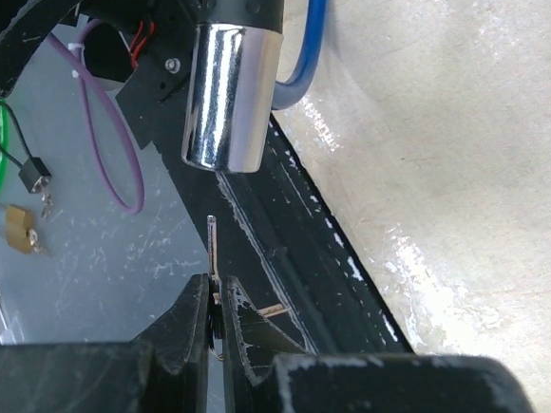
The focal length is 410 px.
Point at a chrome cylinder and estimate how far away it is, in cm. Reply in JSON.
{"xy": [236, 64], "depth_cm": 10.8}
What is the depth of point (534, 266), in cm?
23.0
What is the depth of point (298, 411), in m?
0.030
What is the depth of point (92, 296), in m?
0.471
